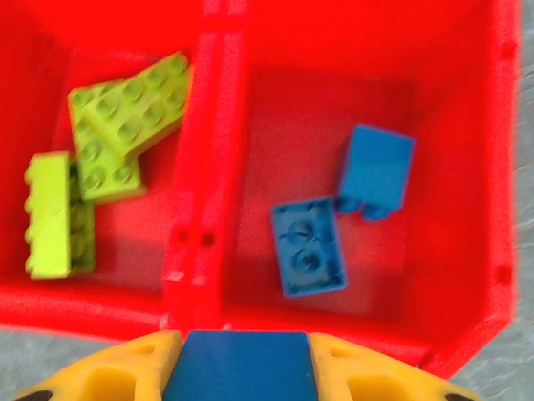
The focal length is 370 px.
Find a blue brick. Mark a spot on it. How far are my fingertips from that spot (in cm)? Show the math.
Where the fingertips would meet: at (248, 351), depth ≈ 9.3 cm
Blue brick: at (310, 259), depth ≈ 19.8 cm
Ahead = object depth − fingertip depth = 19.8 − 9.3 = 10.5 cm
Right of the fingertips ≈ 3.3 cm
Down from the fingertips ≈ -0.9 cm
Total distance = √(ahead² + right² + down²) = √(10.5² + 3.3² + (-0.9)²) = 11.0 cm
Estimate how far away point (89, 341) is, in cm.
22.1
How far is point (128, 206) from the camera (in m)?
0.225
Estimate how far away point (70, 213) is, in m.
0.204
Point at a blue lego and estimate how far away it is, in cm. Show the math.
Location: (242, 387)
Opposite edges: (166, 387), (315, 387)
Size in pixels = 315 − 166 = 149 px
Actual size ≈ 2.7 cm
Distance = focal length × actual size ÷ size in pixels = 370 × 2.7 ÷ 149 = 6.7 cm
